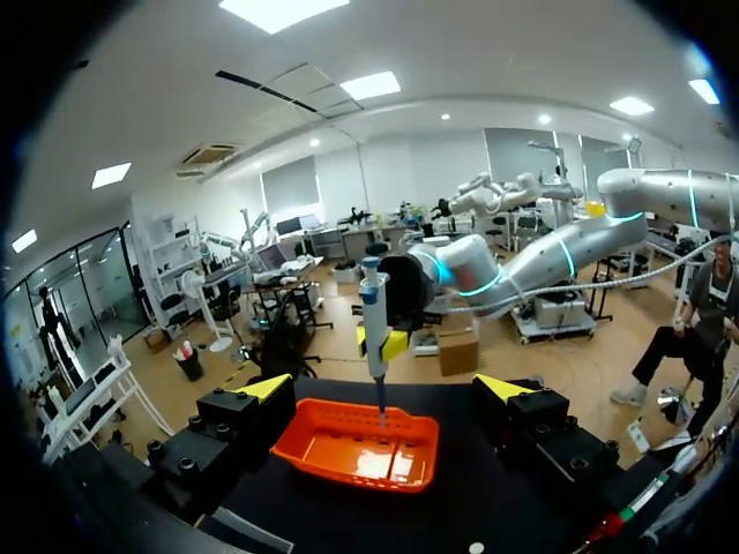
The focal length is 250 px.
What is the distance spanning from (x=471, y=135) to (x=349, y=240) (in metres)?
3.214

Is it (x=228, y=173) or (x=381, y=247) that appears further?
(x=228, y=173)

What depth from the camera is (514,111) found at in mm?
2667

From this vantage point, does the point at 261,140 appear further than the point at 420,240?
Yes

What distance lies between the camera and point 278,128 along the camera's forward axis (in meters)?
2.849

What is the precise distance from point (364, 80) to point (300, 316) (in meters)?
2.716

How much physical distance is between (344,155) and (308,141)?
1.164 metres

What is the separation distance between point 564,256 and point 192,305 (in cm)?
478.3

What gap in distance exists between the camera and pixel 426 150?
422.3 cm

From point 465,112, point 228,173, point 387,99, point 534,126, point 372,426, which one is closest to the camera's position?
point 372,426

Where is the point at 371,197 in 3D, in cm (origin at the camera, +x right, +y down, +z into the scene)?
(-20.1, -189.8, 485.7)

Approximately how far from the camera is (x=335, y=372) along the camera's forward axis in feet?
6.072

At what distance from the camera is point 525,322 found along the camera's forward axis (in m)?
1.839

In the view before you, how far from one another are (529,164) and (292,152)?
4.766m

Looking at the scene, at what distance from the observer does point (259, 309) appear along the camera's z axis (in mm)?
2834

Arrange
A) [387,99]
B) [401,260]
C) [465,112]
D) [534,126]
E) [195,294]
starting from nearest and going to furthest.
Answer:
1. [401,260]
2. [195,294]
3. [387,99]
4. [465,112]
5. [534,126]

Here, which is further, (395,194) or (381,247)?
(395,194)

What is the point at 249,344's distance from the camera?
237.8 centimetres

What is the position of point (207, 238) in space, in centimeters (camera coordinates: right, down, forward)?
(-181.1, -53.1, 205.2)

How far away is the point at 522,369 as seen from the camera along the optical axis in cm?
146.8

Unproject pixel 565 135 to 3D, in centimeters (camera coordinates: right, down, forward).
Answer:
(396.2, -330.8, 334.4)

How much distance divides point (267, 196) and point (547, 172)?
6.524m

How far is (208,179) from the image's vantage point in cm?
367.6
